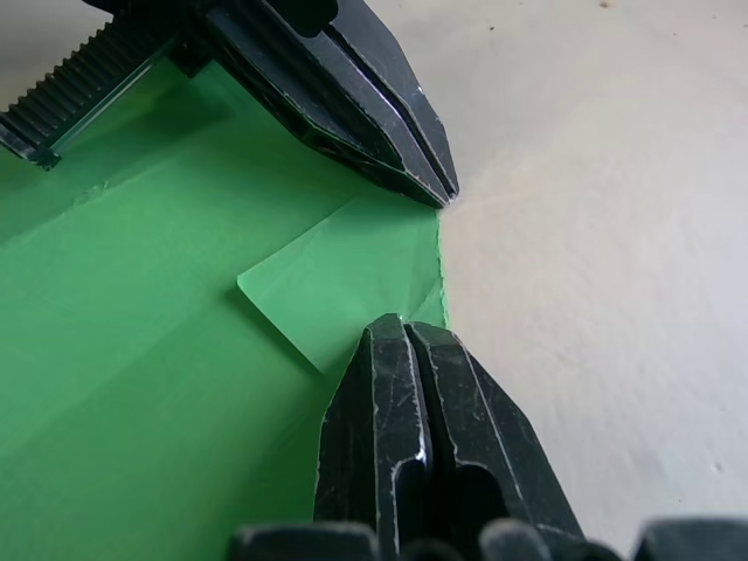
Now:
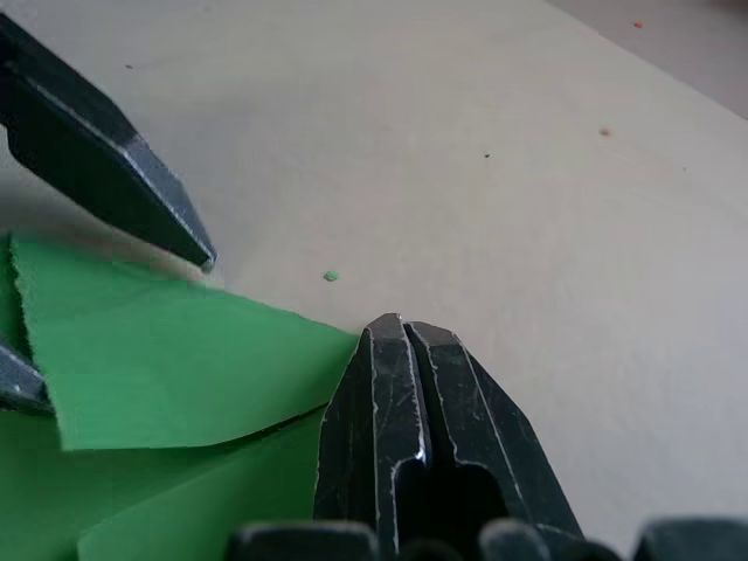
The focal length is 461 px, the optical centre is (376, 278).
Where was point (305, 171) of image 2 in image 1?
hidden
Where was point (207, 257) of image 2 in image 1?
moved
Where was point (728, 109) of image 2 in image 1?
out of view
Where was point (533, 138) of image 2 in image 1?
out of view
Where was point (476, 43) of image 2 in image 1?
out of view
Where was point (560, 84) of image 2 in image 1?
out of view
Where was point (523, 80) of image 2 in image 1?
out of view
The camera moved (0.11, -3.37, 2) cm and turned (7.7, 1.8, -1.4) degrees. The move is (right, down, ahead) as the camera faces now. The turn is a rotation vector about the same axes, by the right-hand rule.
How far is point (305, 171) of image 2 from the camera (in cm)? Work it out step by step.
Match in image 1: hidden, so can't triangulate
Estimated depth: about 14.2 cm
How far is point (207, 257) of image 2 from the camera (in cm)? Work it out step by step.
Match in image 1: it moved, so can't triangulate
Estimated depth: about 11.1 cm
